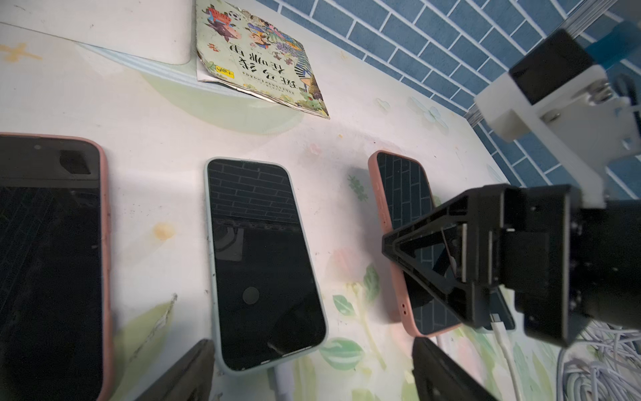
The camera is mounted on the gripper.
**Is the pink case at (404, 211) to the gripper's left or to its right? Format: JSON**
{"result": "right"}

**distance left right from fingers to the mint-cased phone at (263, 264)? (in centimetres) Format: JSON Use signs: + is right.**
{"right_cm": -3.5}

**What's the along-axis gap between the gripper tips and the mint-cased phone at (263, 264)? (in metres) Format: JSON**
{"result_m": 0.066}

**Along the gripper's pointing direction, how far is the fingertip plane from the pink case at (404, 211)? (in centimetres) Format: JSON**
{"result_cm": 11.4}

